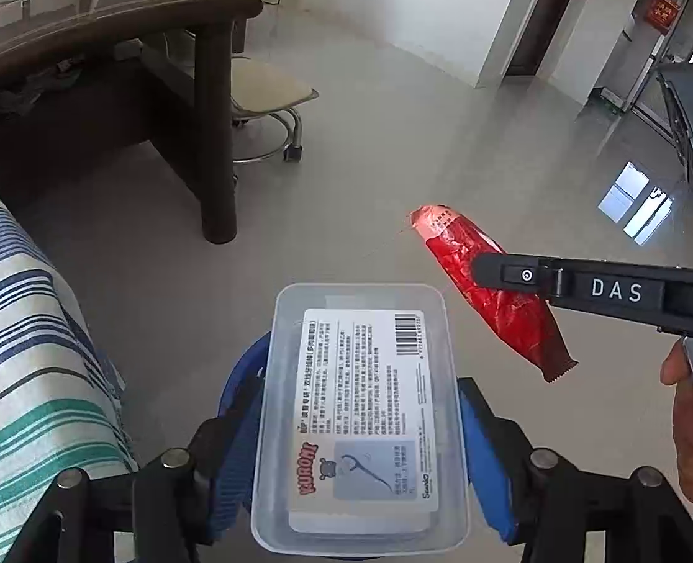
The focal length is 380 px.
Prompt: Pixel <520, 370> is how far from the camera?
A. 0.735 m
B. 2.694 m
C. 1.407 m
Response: A. 0.735 m

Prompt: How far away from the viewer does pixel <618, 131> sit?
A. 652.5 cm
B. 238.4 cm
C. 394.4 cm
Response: B. 238.4 cm

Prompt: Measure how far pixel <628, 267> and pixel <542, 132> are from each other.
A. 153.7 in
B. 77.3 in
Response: B. 77.3 in

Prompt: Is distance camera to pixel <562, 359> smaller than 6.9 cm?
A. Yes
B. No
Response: B. No

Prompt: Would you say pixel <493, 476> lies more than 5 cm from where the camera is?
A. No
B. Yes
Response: B. Yes

